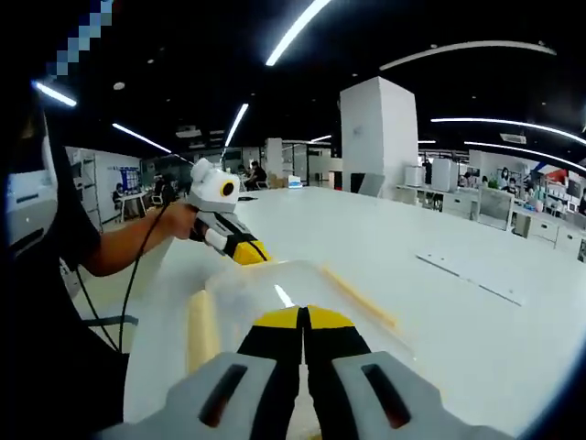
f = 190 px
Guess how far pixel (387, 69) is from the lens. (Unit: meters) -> approximately 2.25 metres
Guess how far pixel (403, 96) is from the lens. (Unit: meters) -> approximately 2.68 metres
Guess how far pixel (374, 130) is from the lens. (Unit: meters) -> approximately 2.80 metres
